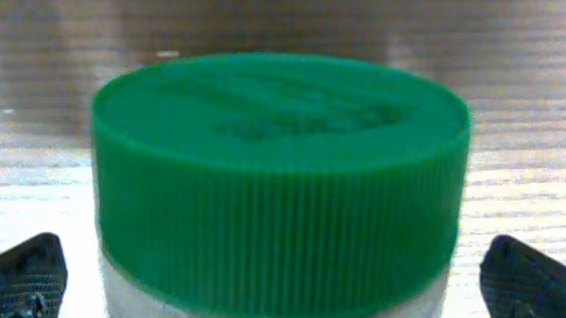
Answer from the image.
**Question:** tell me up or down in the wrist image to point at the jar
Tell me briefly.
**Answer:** Up from the camera's view.

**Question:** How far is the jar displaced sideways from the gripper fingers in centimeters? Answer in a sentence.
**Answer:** My estimate is 0.6 cm right.

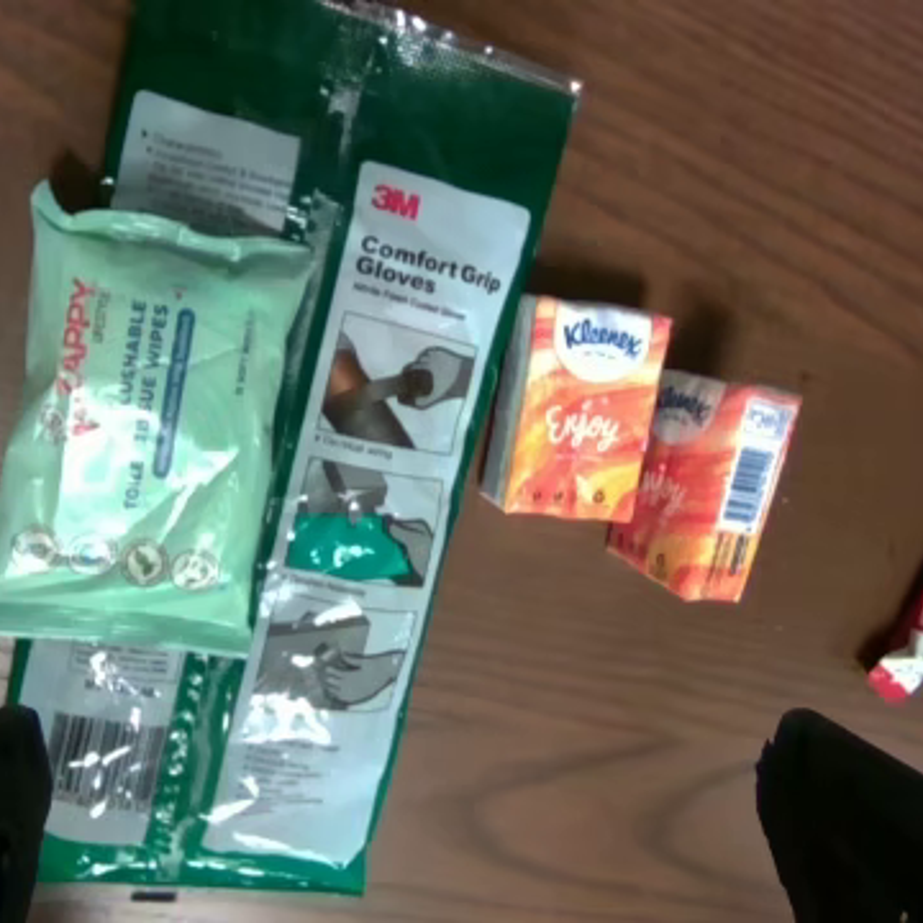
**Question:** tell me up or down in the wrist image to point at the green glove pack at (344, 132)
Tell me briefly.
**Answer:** Up from the camera's view.

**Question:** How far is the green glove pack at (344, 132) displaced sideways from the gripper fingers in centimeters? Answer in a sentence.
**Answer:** My estimate is 1.7 cm left.

